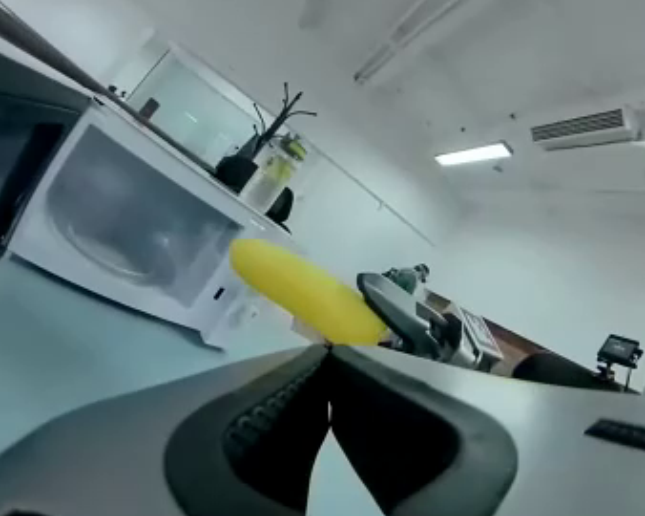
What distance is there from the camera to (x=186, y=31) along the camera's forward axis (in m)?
3.252

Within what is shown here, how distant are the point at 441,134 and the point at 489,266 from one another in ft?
6.923

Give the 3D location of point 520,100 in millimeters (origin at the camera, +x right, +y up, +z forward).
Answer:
(2148, 1615, 2435)

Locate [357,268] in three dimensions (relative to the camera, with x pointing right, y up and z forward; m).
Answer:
(0.586, -0.181, 4.813)

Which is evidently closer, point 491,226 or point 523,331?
point 523,331

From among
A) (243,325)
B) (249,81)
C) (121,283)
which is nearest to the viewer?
(121,283)

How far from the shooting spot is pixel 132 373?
0.327m

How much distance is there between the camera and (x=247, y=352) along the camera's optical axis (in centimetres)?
59.2

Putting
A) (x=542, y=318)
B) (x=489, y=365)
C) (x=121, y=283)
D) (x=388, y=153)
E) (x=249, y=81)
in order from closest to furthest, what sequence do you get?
(x=489, y=365), (x=121, y=283), (x=542, y=318), (x=249, y=81), (x=388, y=153)

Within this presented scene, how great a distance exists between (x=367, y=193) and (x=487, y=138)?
1984 mm

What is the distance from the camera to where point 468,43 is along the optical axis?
2.239 metres

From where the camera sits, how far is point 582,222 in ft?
9.474

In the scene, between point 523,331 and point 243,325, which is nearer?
point 243,325

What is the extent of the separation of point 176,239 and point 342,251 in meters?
4.288

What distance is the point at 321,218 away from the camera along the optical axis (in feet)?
14.826

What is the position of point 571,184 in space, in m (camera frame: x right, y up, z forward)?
(3.060, 0.782, 2.805)

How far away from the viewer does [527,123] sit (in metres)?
2.609

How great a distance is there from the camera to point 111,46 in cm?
300.8

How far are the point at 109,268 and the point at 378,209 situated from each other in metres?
4.470

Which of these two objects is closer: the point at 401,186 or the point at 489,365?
the point at 489,365

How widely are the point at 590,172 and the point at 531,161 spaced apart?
0.767m

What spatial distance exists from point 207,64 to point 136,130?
447.4cm

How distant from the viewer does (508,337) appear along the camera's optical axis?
10.633 feet
